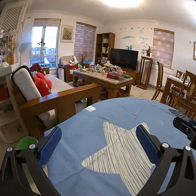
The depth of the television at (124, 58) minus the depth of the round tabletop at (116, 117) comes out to 2.9 meters.
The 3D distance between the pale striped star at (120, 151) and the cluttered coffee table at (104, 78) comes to 1.7 meters.
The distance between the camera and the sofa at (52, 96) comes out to 0.7 meters.
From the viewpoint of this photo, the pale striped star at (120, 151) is 0.2 meters away.
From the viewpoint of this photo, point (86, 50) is 3.7 meters away.
